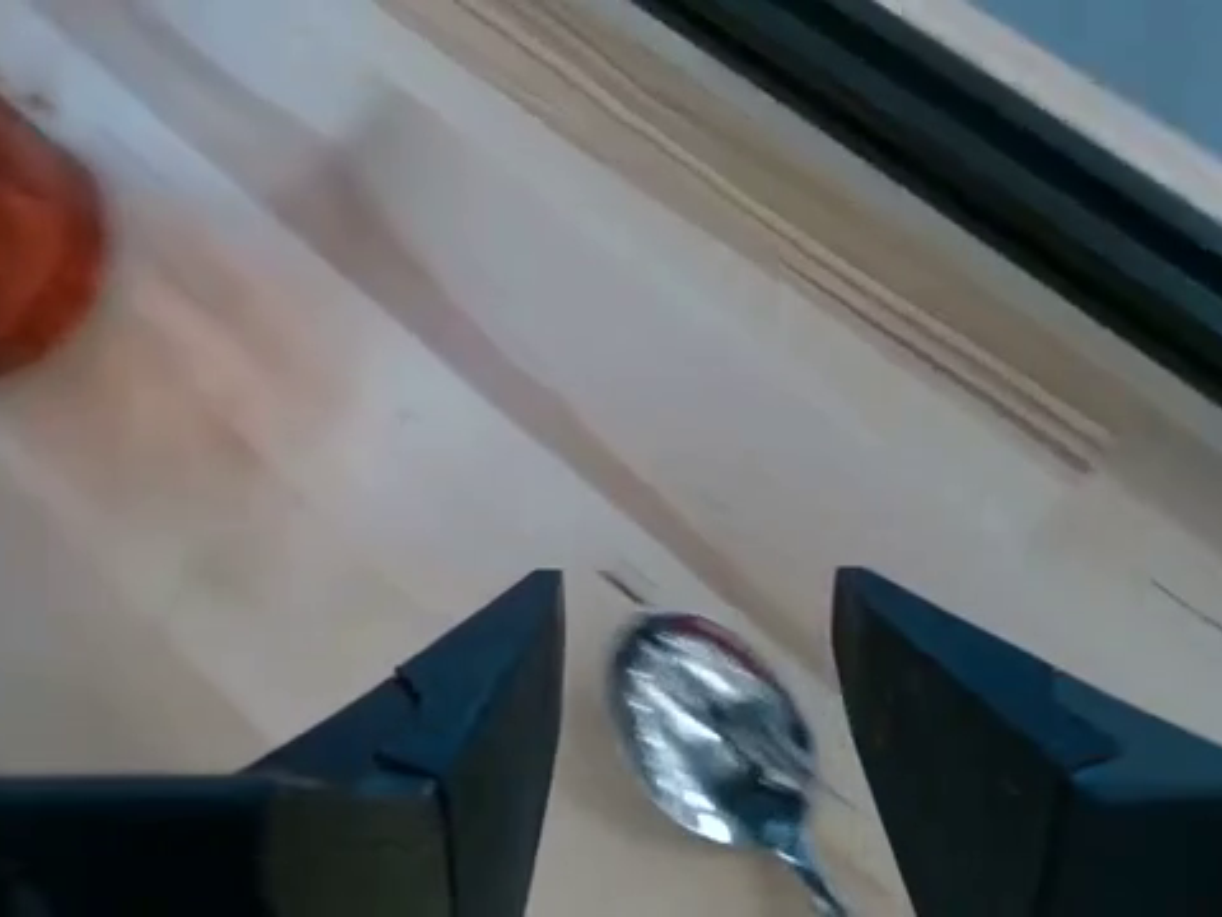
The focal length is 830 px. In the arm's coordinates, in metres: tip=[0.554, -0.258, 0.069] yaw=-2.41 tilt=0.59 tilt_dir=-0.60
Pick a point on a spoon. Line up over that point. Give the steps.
Spoon: at (709, 717)
Where the gripper would land: (731, 615)
Gap right in the picture ≈ -0.005 m
Gap up in the picture ≈ -0.019 m
Picture right, in the arm's axes = (cos(yaw), sin(yaw)) = (cos(-2.41), sin(-2.41)) = (-0.744, -0.668)
Picture up, in the arm's axes = (-sin(yaw), cos(yaw)) = (0.668, -0.744)
Move = gap right · picture right + gap up · picture up = -0.005 · (-0.744, -0.668) + (-0.019) · (0.668, -0.744) = (-0.009, 0.017) m
New position = tip + move = (0.554, -0.258) + (-0.009, 0.017) = (0.545, -0.241) m
Length of the move = √((-0.009)² + 0.017²) = 0.019 m
Lined up already (within 0.02 m)? 0.019 < 0.02, so yes
